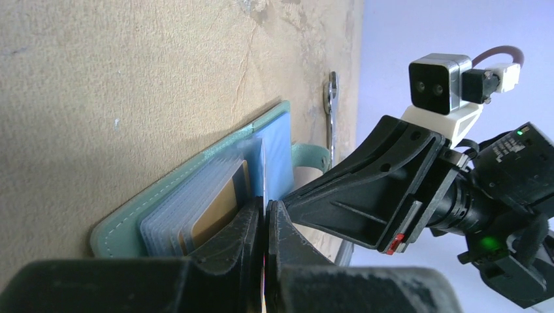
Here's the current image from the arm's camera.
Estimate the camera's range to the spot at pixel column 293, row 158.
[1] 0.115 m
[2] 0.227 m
[2]
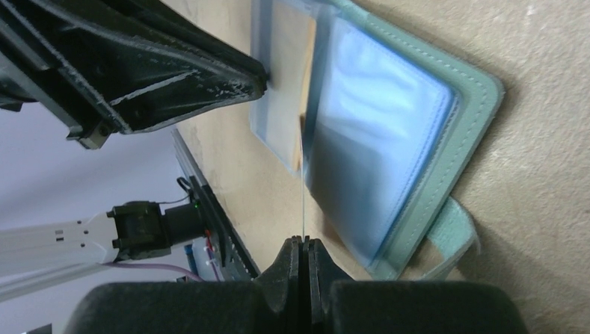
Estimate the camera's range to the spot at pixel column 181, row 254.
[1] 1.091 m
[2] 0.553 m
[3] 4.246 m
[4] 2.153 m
[1]
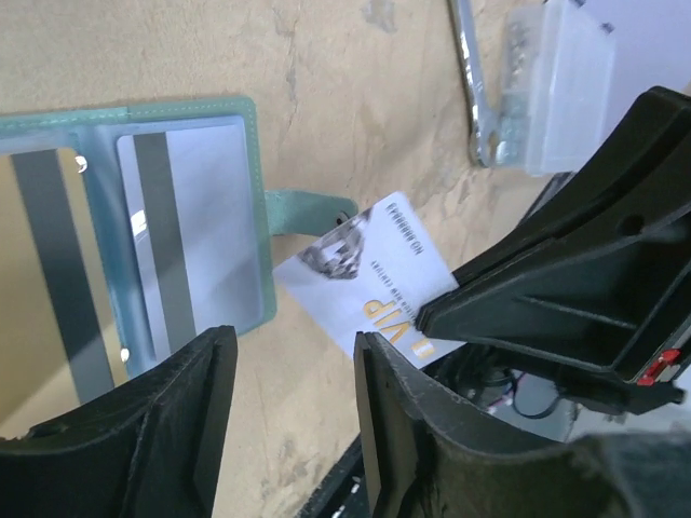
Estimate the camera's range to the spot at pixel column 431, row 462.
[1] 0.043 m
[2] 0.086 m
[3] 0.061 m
[3]
